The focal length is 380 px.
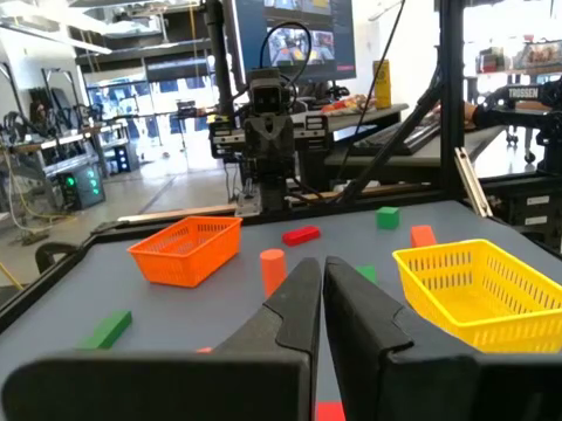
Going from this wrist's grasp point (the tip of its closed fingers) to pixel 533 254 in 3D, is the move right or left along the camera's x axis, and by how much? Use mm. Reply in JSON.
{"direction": "right", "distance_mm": 328}

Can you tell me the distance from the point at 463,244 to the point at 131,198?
4040mm

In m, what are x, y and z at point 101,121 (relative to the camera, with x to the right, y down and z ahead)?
(-2.163, -1.078, 4.570)

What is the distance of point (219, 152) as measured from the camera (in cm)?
58.3

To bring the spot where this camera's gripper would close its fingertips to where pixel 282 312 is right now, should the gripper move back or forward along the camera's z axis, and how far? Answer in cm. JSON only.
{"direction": "back", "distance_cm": 3.8}

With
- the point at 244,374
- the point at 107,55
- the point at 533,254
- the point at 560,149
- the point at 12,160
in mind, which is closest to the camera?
the point at 244,374

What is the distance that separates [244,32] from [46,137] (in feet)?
12.91

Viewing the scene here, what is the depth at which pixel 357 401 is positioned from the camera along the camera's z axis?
0.07 meters

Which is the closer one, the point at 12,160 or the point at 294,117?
the point at 294,117

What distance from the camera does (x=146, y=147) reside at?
4.82m

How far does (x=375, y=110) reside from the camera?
1212 mm

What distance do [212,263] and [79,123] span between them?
4.61m

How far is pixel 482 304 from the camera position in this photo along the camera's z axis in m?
0.41

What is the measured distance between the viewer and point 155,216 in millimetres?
849

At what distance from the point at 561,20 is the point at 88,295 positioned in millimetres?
4374

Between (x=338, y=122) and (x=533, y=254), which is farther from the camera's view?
(x=338, y=122)

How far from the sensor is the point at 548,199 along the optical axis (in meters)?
0.76

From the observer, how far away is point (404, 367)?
0.170 feet

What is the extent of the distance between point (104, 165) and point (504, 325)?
5026 millimetres

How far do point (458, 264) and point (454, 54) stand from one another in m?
0.44

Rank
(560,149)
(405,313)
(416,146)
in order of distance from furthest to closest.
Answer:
1. (416,146)
2. (560,149)
3. (405,313)

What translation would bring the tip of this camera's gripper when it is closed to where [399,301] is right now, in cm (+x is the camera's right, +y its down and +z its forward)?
(12.8, 8.6, 33.1)

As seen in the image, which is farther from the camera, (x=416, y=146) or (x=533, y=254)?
(x=416, y=146)

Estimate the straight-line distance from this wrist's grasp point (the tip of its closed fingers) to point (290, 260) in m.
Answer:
0.48

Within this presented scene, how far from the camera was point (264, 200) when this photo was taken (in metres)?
0.77

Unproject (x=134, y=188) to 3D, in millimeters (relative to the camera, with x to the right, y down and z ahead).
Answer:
(-1711, -252, 4426)

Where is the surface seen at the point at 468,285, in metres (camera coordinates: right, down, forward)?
(0.218, 0.088, 0.436)
